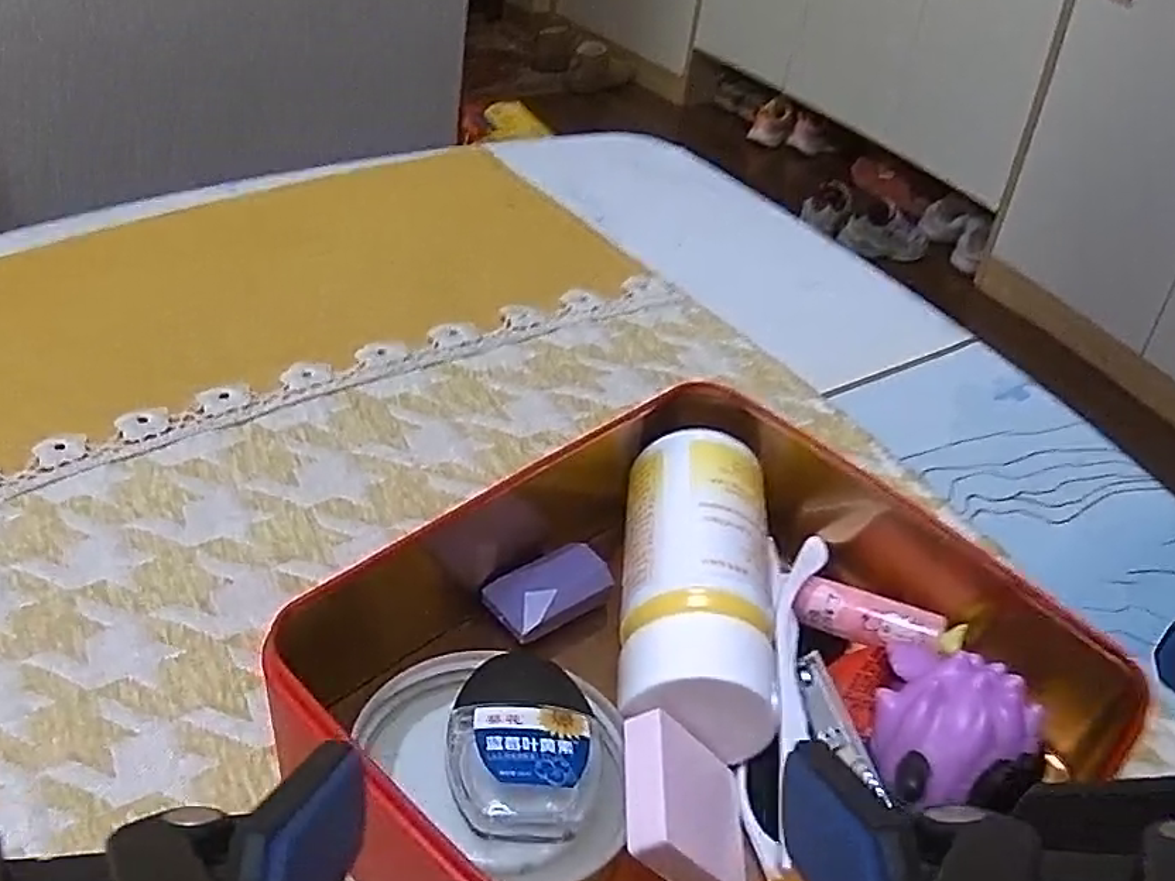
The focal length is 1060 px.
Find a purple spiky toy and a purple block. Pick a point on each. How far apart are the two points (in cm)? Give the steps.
Purple spiky toy: pixel (965, 713), depth ≈ 26.8 cm
Purple block: pixel (557, 585), depth ≈ 32.8 cm
Gap in the image plane ≈ 11.5 cm
Depth gap = 32.8 − 26.8 = 6.0 cm
Total distance = √(gap in the image plane² + depth gap²) = √(11.5² + 6.0²) = 13.0 cm
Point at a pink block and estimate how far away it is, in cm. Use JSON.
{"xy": [682, 808], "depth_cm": 25.9}
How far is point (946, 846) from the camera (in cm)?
10.2
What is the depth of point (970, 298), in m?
2.096
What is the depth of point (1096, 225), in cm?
185.5
